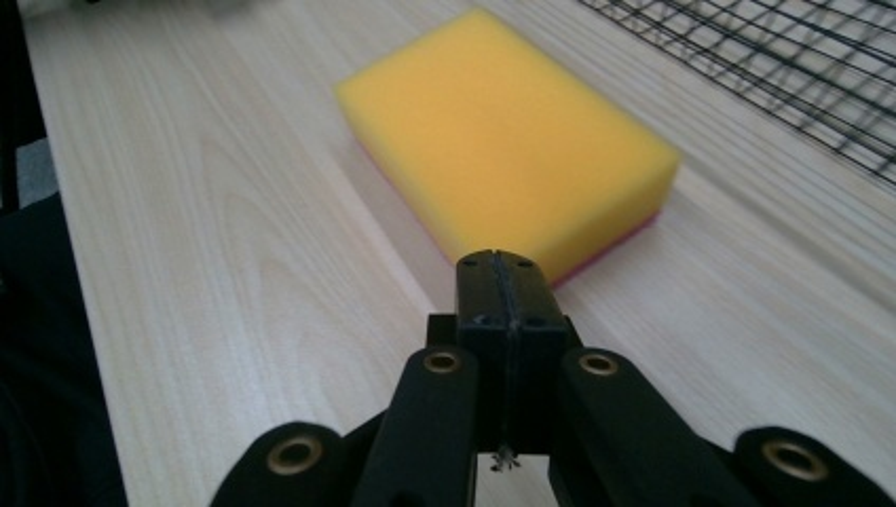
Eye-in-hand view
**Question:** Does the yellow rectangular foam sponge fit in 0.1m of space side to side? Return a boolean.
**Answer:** true

